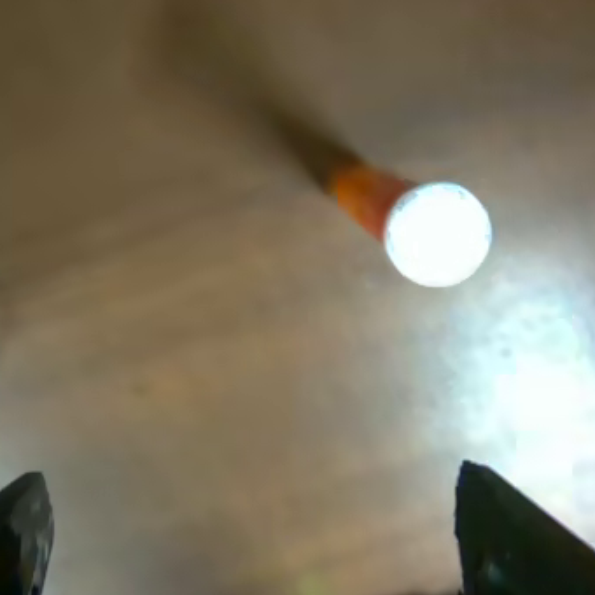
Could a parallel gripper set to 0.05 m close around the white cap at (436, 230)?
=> yep
